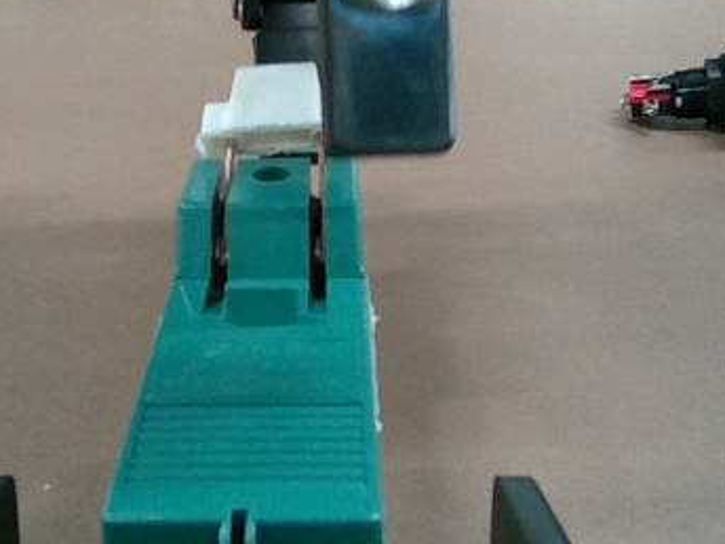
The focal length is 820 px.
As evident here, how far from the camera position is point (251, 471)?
5.22 inches

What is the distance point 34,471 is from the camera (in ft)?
0.564

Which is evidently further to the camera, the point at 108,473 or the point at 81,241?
the point at 81,241

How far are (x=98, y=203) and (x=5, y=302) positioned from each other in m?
0.069

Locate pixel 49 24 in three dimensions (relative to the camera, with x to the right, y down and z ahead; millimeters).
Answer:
(-214, -169, 533)

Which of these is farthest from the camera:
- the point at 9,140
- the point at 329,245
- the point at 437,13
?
the point at 9,140

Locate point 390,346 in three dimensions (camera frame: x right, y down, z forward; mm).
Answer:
(7, 19, 215)

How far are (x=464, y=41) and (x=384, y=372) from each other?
0.339 metres

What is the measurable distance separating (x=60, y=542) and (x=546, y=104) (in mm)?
305

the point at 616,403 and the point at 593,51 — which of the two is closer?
the point at 616,403

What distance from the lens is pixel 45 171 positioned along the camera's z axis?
1.020 feet

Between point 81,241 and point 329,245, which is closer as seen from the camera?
point 329,245

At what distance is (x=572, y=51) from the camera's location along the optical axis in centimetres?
47.6

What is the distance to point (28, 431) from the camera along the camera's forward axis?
18.2 cm

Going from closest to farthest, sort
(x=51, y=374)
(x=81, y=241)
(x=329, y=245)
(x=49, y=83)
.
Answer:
(x=329, y=245) → (x=51, y=374) → (x=81, y=241) → (x=49, y=83)

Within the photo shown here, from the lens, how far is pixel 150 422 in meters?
0.142

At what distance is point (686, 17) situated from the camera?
553mm

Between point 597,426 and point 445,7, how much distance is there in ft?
0.340

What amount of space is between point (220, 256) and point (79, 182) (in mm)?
144

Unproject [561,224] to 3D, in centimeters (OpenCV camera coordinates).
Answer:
(6.6, -1.6, 27.9)

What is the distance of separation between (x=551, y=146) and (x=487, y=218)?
3.03 inches

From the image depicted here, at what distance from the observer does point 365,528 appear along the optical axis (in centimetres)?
12.6

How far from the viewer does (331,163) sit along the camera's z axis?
20.0 centimetres
